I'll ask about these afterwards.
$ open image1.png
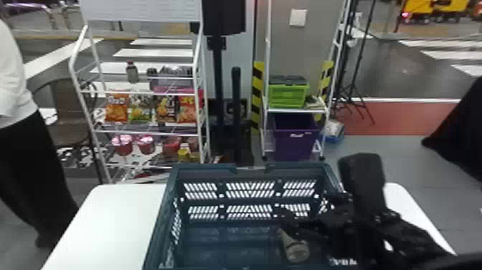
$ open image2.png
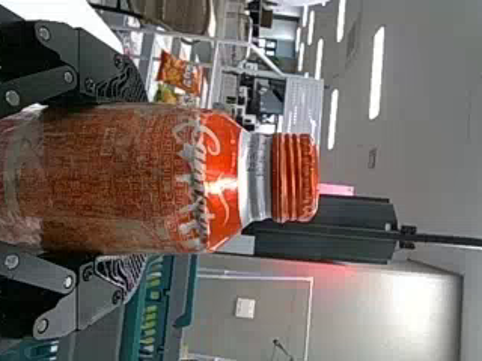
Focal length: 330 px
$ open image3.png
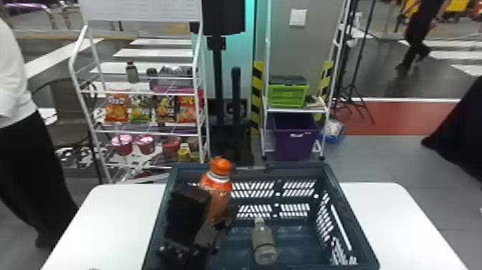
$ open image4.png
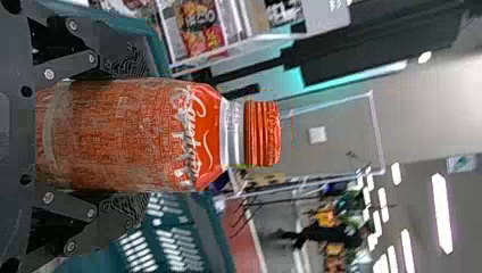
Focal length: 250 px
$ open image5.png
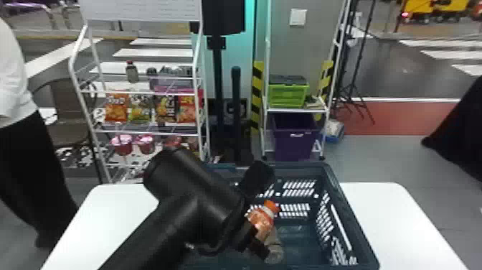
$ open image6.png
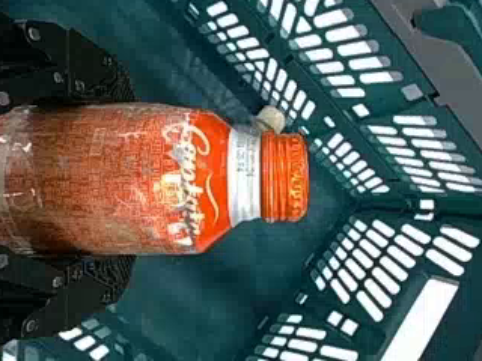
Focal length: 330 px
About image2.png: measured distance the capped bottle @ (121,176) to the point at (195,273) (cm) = 47
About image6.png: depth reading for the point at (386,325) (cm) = 25
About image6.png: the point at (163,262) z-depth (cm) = 34
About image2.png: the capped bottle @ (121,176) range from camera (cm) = 12
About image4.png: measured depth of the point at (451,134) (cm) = 178
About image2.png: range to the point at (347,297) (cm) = 225
